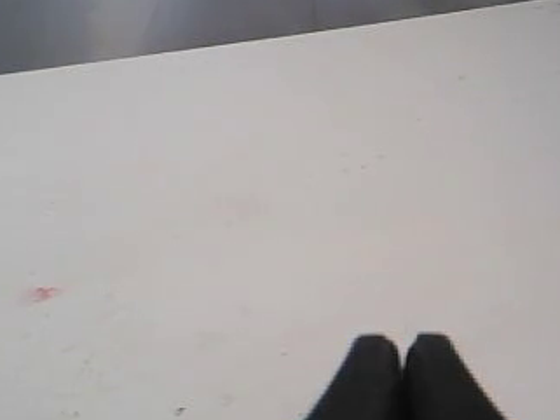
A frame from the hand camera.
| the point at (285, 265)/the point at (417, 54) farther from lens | The point at (417, 54). |
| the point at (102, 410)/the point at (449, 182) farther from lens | The point at (449, 182). |
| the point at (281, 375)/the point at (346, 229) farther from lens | The point at (346, 229). |
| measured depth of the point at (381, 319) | 39.6 centimetres. |
